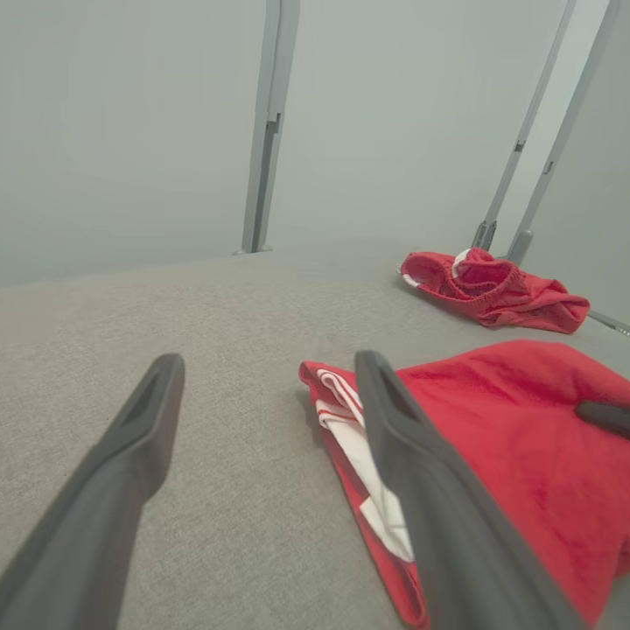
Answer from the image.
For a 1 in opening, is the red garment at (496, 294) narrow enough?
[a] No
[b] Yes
a
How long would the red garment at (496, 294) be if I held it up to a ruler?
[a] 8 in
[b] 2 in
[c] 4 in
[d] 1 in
a
